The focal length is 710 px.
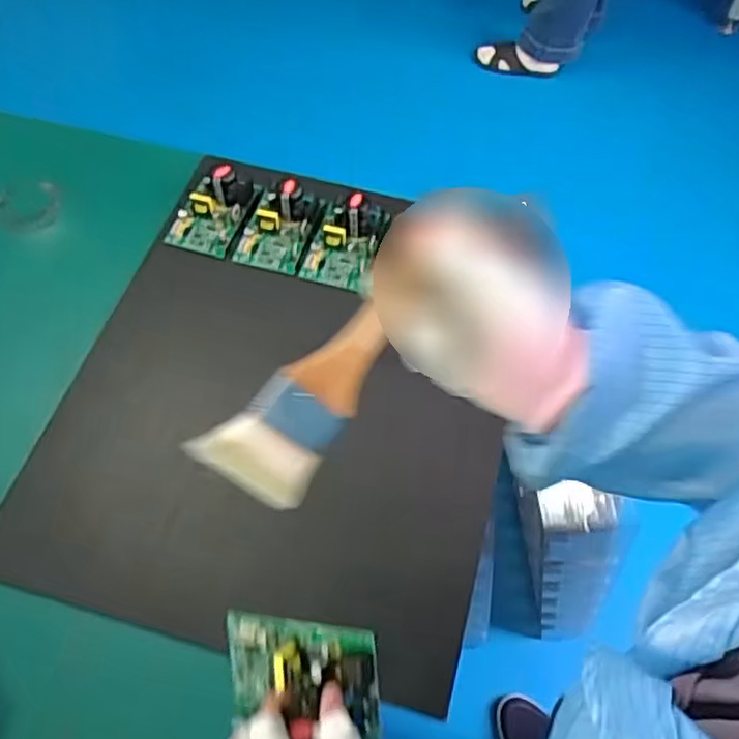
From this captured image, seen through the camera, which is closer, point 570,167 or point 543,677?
point 543,677

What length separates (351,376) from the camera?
1.219 feet

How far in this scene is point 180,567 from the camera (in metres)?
0.610

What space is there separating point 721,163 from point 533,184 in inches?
20.26

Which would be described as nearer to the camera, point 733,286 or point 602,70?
point 602,70

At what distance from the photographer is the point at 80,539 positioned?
60.1 centimetres

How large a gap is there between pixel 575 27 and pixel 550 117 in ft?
0.779

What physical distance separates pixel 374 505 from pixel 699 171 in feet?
5.610

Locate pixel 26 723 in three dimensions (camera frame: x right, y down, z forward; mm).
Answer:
(-266, 275, 545)

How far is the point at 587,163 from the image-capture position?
2.014 metres

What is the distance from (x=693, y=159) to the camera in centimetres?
191.6

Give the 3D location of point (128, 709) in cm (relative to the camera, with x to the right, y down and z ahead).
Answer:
(-19.4, 27.5, 56.8)

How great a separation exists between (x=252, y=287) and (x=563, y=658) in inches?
33.68

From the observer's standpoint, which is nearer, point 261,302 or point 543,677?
point 261,302

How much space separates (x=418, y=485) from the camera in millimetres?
619

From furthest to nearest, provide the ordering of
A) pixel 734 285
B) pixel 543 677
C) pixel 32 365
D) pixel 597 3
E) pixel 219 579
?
pixel 734 285 > pixel 597 3 > pixel 543 677 > pixel 32 365 > pixel 219 579

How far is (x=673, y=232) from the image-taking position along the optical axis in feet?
6.713

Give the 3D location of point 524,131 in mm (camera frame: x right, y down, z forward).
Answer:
(442, -679, 2044)

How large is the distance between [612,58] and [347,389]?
1.724 meters

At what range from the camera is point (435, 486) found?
617mm

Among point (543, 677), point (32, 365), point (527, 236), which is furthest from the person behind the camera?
point (543, 677)

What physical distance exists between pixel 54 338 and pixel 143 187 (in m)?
0.209

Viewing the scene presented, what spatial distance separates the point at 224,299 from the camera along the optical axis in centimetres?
73.8
